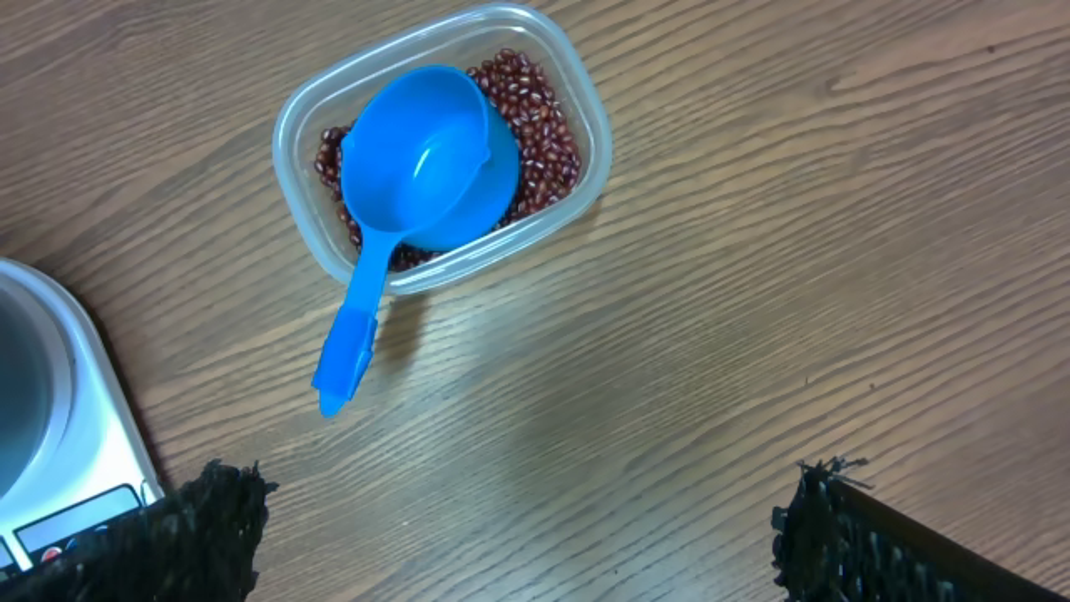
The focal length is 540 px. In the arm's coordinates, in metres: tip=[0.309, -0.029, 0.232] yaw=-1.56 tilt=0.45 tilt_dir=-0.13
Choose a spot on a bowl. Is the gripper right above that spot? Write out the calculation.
Bowl: pixel (458, 40)
Spot straight below the gripper: (506, 362)
Offset right in the picture ≈ -0.026 m
Offset up in the picture ≈ 0.169 m
Picture right, in the arm's axes = (cos(yaw), sin(yaw)) = (cos(-1.56), sin(-1.56)) = (0.011, -1.000)
Picture up, in the arm's axes = (-sin(yaw), cos(yaw)) = (1.000, 0.011)
Move = offset right * picture right + offset up * picture up = -0.026 * (0.011, -1.000) + 0.169 * (1.000, 0.011) = (0.169, 0.028) m
New position = tip + move = (0.309, -0.029) + (0.169, 0.028) = (0.478, -0.001) m
Distance to move = sqrt(0.169^2 + 0.028^2) = 0.171 m
Lined up (within 0.02 m)? 0.171 >= 0.02, so no
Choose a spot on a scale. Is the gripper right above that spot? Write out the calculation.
Scale: pixel (79, 479)
Spot straight below the gripper: (506, 362)
Offset right in the picture ≈ -0.238 m
Offset up in the picture ≈ -0.064 m
Picture right, in the arm's axes = (cos(yaw), sin(yaw)) = (cos(-1.56), sin(-1.56)) = (0.011, -1.000)
Picture up, in the arm's axes = (-sin(yaw), cos(yaw)) = (1.000, 0.011)
Move = offset right * picture right + offset up * picture up = -0.238 * (0.011, -1.000) + (-0.064) * (1.000, 0.011) = (-0.067, 0.237) m
New position = tip + move = (0.309, -0.029) + (-0.067, 0.237) = (0.242, 0.208) m
Distance to move = sqrt((-0.067)^2 + 0.237^2) = 0.246 m
Lined up (within 0.02 m)? 0.246 >= 0.02, so no
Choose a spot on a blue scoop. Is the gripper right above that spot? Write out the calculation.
Blue scoop: pixel (428, 142)
Spot straight below the gripper: (506, 362)
Offset right in the picture ≈ -0.043 m
Offset up in the picture ≈ 0.121 m
Picture right, in the arm's axes = (cos(yaw), sin(yaw)) = (cos(-1.56), sin(-1.56)) = (0.011, -1.000)
Picture up, in the arm's axes = (-sin(yaw), cos(yaw)) = (1.000, 0.011)
Move = offset right * picture right + offset up * picture up = -0.043 * (0.011, -1.000) + 0.121 * (1.000, 0.011) = (0.121, 0.044) m
New position = tip + move = (0.309, -0.029) + (0.121, 0.044) = (0.430, 0.015) m
Distance to move = sqrt(0.121^2 + 0.044^2) = 0.129 m
Lined up (within 0.02 m)? 0.129 >= 0.02, so no
